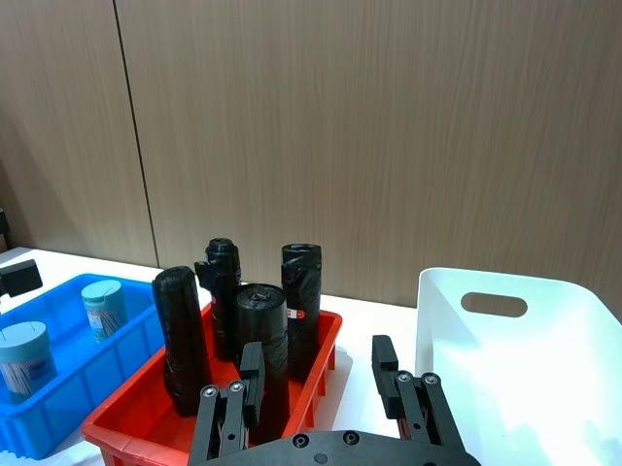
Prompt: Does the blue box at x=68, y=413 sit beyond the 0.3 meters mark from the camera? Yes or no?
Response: yes

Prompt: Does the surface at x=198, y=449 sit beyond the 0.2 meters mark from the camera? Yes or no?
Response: no

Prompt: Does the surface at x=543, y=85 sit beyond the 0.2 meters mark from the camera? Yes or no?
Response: yes

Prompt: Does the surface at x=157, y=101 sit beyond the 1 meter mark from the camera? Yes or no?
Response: no

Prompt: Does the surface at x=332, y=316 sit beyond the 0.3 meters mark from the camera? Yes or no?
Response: yes

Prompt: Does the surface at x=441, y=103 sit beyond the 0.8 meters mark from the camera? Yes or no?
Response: no

